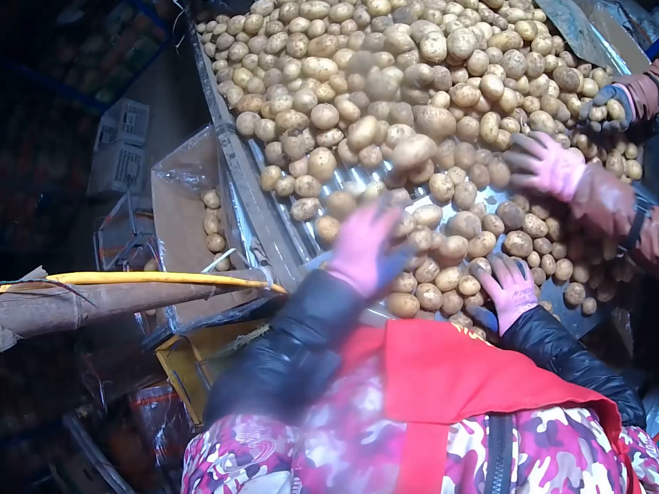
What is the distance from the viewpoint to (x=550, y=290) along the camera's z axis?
1.450 feet

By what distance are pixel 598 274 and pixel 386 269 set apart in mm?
480

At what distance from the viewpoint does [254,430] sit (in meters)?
0.218

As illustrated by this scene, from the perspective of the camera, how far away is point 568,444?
0.312 feet

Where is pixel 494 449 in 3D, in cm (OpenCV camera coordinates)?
(9.8, 13.0, 11.9)

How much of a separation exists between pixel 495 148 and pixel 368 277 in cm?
34.2

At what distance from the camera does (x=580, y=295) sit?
0.381 m

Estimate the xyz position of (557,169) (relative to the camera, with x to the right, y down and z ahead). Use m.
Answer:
(0.372, -0.135, 0.339)

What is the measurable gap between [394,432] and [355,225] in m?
0.299

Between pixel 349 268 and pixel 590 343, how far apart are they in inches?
29.32

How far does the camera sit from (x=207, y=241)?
0.780 metres

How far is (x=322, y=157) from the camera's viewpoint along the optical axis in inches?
18.94

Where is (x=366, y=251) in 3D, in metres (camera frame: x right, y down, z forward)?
(0.051, 0.006, 0.382)

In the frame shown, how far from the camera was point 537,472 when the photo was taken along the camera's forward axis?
90 millimetres

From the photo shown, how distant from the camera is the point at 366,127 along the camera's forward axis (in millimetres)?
449

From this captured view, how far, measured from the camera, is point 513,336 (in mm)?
378
